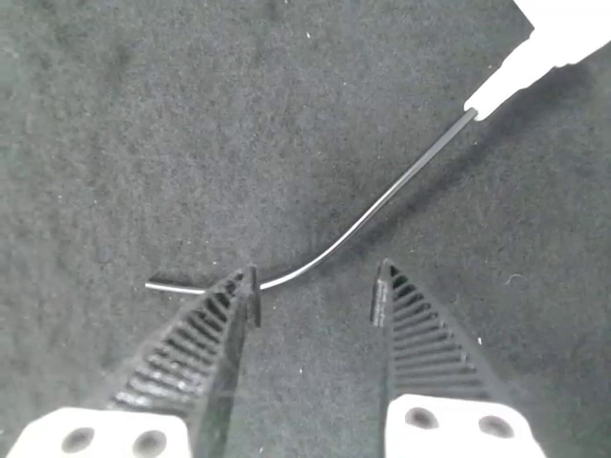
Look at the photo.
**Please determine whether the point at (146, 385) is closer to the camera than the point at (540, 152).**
Yes.

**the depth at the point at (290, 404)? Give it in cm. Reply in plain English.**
The point at (290, 404) is at a depth of 15.3 cm.

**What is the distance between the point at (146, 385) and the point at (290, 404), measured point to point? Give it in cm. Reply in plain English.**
The 3D distance between the point at (146, 385) and the point at (290, 404) comes to 8.1 cm.

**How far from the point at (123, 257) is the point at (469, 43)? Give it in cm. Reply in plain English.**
Taking depth into account, the point at (469, 43) and the point at (123, 257) are 14.1 cm apart.

